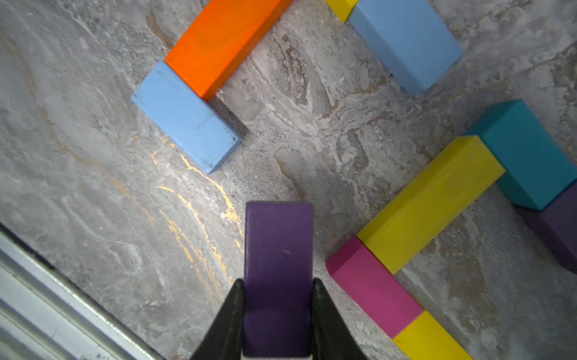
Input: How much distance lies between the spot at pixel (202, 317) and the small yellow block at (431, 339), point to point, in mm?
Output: 158 millimeters.
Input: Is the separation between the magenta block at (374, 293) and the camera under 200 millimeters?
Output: Yes.
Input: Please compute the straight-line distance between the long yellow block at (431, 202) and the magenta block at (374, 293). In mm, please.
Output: 64 millimeters.
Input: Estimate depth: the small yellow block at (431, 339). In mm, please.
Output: 134 millimeters.
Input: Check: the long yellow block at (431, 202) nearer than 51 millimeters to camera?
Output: No.
